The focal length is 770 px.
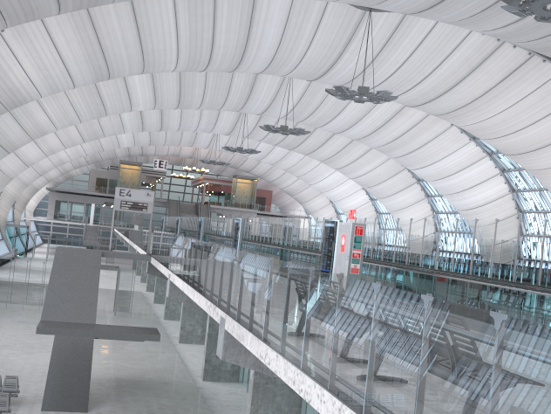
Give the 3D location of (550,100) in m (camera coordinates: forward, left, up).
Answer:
(47.92, -17.33, 6.74)

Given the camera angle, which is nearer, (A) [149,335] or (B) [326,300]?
(B) [326,300]

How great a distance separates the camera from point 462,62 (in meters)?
46.5

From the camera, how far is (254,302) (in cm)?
1053

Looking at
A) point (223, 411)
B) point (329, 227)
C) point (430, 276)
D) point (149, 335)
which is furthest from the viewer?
point (223, 411)

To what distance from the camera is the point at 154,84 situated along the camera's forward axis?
203ft

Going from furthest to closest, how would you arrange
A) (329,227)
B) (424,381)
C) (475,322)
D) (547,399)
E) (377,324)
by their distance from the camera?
1. (329,227)
2. (377,324)
3. (424,381)
4. (475,322)
5. (547,399)

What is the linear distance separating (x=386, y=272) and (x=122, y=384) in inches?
593

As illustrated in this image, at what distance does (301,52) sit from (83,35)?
12.7 meters

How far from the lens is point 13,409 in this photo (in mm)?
24822

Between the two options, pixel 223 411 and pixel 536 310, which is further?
pixel 223 411

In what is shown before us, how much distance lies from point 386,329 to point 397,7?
3109 centimetres

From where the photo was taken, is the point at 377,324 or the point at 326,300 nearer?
the point at 377,324

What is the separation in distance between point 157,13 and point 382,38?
12.9 meters

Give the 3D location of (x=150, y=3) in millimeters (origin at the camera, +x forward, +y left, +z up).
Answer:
(41508, 6533, 10634)

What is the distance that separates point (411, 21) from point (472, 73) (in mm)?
6025

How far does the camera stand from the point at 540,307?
12014 mm

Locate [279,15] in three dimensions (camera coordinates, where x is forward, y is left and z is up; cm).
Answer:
(4341, -25, 1063)

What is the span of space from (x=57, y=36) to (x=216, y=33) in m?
8.55

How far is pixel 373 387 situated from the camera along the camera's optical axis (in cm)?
584

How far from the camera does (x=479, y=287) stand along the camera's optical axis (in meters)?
14.0

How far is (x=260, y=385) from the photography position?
22967 millimetres

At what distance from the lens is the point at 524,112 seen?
49441mm
